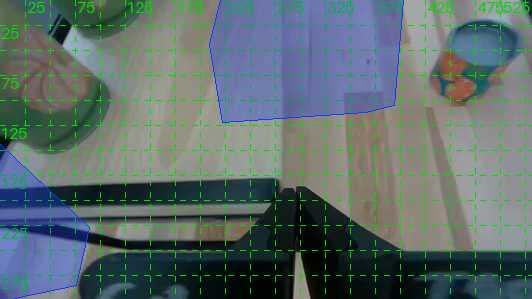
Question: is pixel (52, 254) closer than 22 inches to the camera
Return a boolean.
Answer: True

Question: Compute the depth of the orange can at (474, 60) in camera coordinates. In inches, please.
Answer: 10.3 inches

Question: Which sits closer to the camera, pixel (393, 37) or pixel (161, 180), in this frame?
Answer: Pixel (161, 180)

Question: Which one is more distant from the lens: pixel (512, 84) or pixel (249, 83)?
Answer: Pixel (512, 84)

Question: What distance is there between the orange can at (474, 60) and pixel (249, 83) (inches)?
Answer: 9.2 inches

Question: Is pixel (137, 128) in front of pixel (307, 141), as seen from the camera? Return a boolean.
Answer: True

